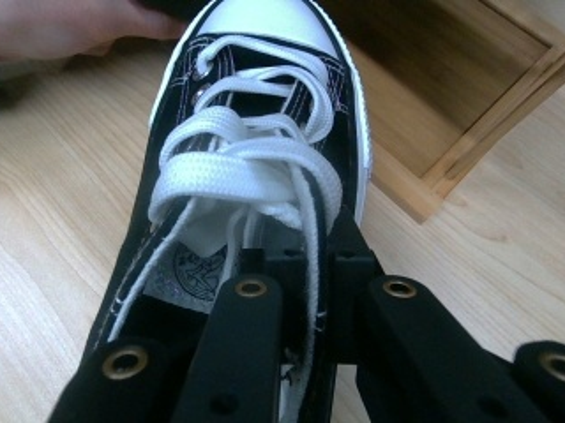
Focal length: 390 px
Input: Which sits in front relative to the camera, point (396, 247) or point (493, 71)? Tell me briefly.
Output: point (396, 247)
Input: Which sits in front relative to the camera, point (90, 277) or point (218, 171)? Tell me briefly.
Output: point (218, 171)
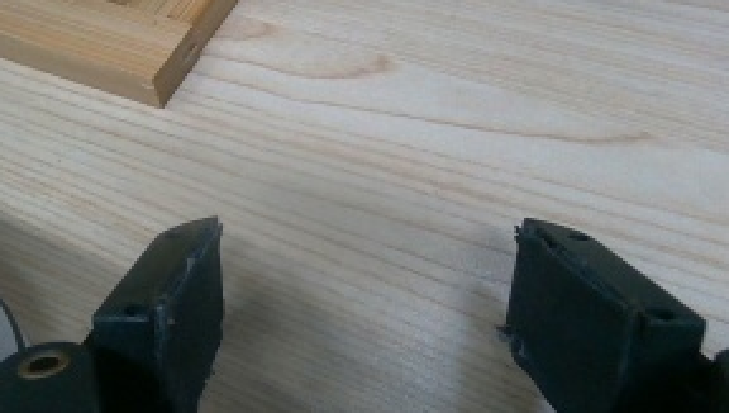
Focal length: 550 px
Input: Which sits in front relative to the camera, point (18, 376) or point (213, 84)? Tell me briefly.
Output: point (18, 376)
Input: Which sits in front relative to the camera, point (580, 155) or point (621, 333)? Tell me briefly.
Output: point (621, 333)
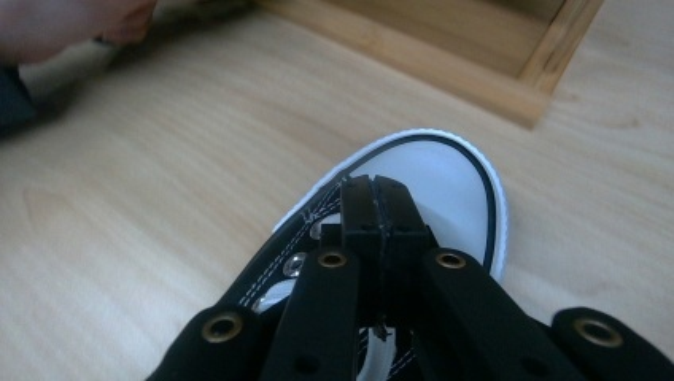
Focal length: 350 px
Input: Which sits in front relative to the camera, point (180, 103) or point (396, 297)? Tell me briefly.
Output: point (396, 297)
Input: Which sits in front relative to the camera, point (205, 254) or point (223, 126)? Tell me briefly.
Output: point (205, 254)
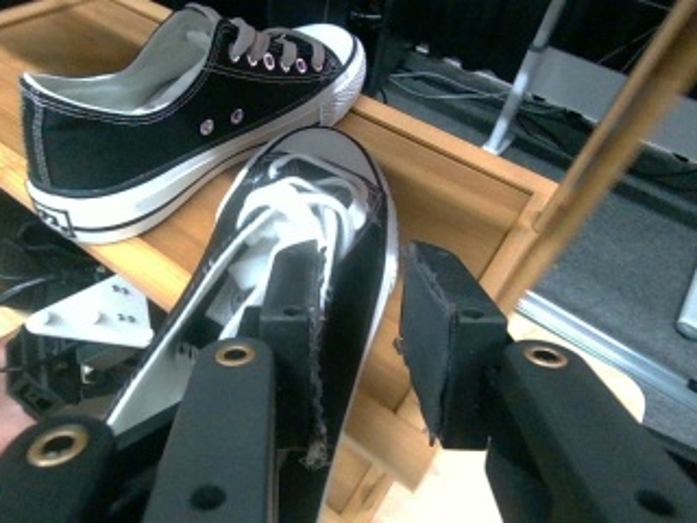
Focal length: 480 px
Input: Which sits in front relative to the camera, point (447, 110) or point (680, 260)? Tell me briefly.
Output: point (680, 260)
Input: Which sits in front relative to the camera, point (517, 38) or point (249, 153)? Tell me briefly.
Output: point (249, 153)
